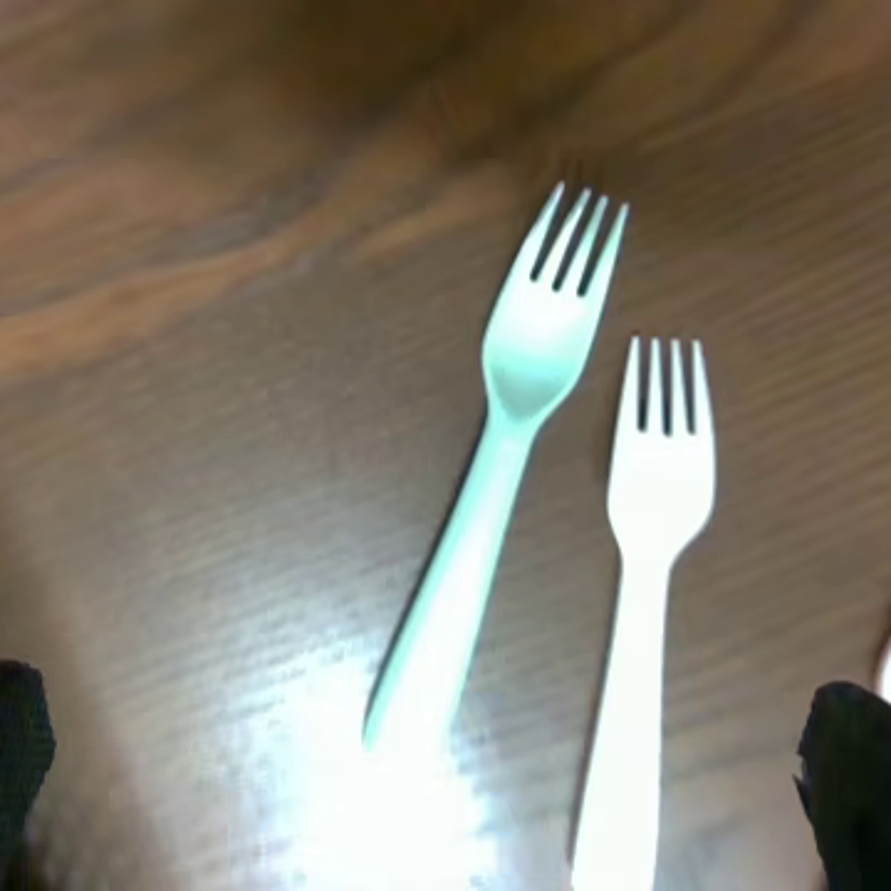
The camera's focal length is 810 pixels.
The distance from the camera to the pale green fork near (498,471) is 20.4 centimetres.
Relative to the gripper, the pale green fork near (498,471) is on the right.
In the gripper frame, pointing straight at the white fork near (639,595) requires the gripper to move down.
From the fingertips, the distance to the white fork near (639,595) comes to 12.9 centimetres.
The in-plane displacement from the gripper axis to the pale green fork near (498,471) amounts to 2.0 centimetres to the right and 2.0 centimetres down.
